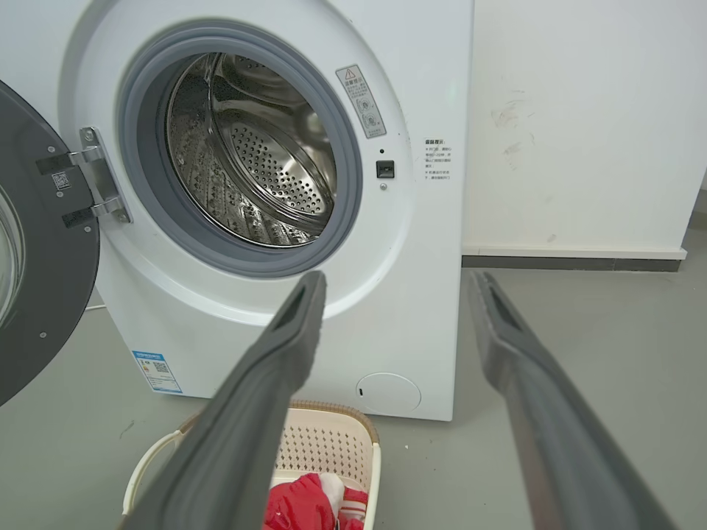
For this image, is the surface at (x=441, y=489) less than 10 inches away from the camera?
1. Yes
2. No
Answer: 2
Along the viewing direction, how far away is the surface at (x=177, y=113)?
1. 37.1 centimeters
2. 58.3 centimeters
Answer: 2
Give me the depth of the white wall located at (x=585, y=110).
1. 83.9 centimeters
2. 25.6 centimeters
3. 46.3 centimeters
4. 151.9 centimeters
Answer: 1
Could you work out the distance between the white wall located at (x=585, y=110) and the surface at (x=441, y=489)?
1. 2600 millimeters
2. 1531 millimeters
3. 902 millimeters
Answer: 3
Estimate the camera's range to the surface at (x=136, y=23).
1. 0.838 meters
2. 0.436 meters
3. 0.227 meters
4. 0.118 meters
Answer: 2
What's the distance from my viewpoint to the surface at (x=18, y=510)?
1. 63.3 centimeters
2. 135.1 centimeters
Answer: 1
